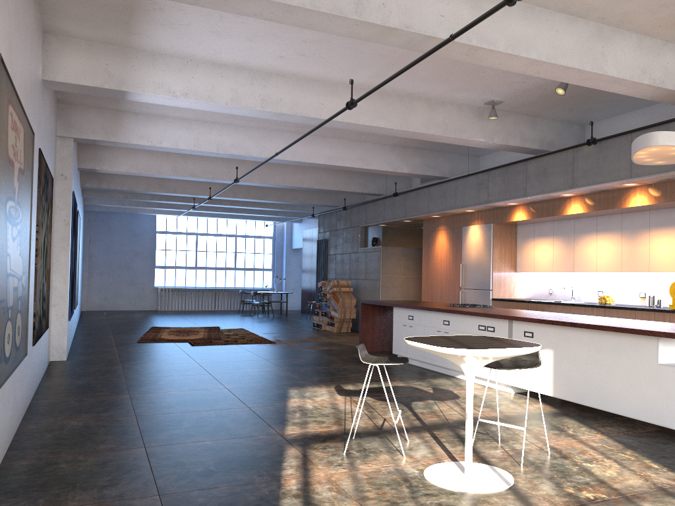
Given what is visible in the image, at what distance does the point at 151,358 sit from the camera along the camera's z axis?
372 inches

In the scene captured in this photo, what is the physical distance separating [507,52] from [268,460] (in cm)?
409

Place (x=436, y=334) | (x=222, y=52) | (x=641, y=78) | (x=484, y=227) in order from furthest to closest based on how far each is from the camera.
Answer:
(x=484, y=227) → (x=436, y=334) → (x=222, y=52) → (x=641, y=78)

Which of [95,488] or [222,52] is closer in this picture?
[95,488]

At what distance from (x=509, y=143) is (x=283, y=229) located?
15980mm

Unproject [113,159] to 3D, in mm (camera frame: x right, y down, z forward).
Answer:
(-5095, -2186, 11957)

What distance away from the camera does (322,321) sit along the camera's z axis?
15.3m

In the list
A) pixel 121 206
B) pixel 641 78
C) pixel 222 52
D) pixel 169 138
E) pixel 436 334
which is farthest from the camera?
pixel 121 206

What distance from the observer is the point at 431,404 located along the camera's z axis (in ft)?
21.1

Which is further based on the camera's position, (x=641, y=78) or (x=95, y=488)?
(x=641, y=78)

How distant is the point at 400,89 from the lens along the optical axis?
7.99m

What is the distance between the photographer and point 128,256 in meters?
21.5

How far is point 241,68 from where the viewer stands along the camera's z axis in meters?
7.26

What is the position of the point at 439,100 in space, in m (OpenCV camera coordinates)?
(1.11, -2.39, 8.45)

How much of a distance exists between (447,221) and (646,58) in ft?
21.0

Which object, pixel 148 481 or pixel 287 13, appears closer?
pixel 148 481

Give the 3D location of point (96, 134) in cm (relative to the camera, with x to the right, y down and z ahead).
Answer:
(-419, -207, 919)

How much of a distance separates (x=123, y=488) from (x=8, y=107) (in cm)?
266

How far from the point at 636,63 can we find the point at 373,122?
131 inches

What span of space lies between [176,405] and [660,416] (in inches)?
185

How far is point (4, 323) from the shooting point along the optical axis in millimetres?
4117

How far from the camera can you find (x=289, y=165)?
1354cm

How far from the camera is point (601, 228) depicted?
9.25m
